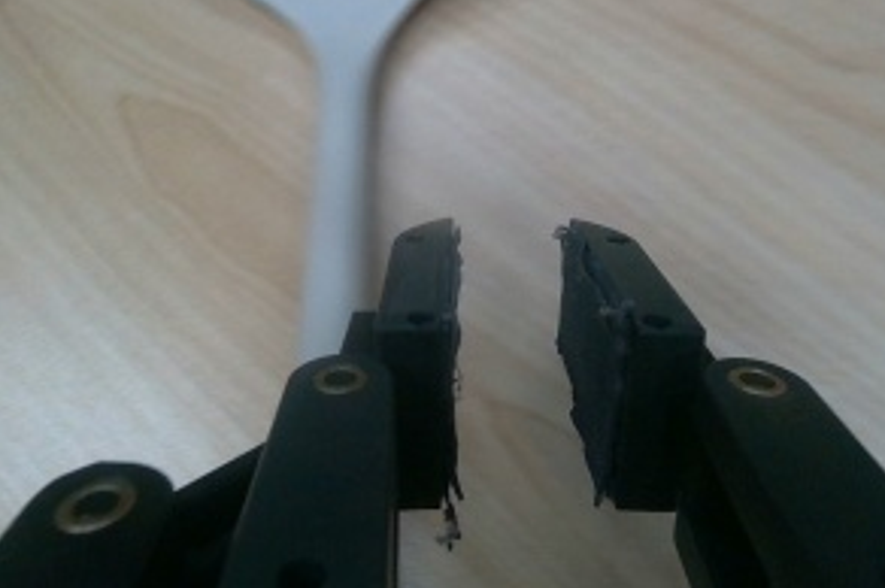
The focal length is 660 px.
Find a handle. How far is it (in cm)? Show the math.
Pixel: (334, 289)
Opposite edges: (314, 203), (372, 206)
Size in the image = sqrt((372 - 314)^2 + (206 - 203)^2) = 58 px
Actual size ≈ 1.4 cm
Distance = focal length * actual size / size in the image = 660 * 1.4 / 58 = 15.9 cm
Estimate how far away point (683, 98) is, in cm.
17.0
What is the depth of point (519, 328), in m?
0.147
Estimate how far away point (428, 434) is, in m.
0.078
